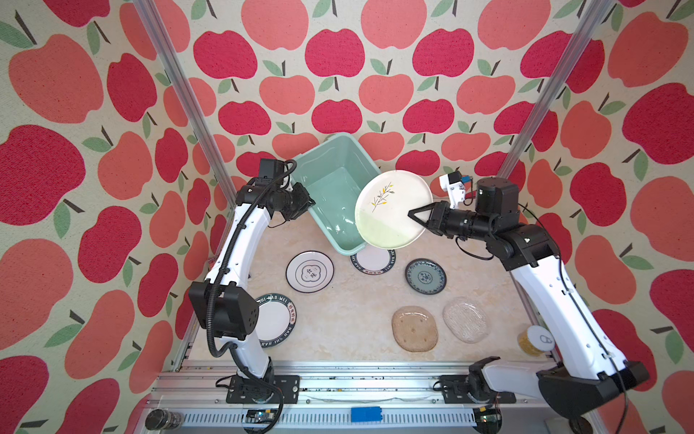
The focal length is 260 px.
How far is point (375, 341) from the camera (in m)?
0.85
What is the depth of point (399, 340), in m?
0.84
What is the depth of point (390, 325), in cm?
85.9
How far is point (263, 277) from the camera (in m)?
0.99
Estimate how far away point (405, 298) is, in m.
0.95
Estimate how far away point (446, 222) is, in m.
0.57
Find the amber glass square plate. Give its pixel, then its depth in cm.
(415, 329), 86.8 cm
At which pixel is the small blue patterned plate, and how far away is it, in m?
(427, 276), 0.984 m
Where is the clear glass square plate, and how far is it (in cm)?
(466, 317), 88.9 cm
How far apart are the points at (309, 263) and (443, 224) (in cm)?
58.7
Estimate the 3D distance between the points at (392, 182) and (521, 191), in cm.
65.3
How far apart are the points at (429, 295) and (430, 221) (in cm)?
45.9
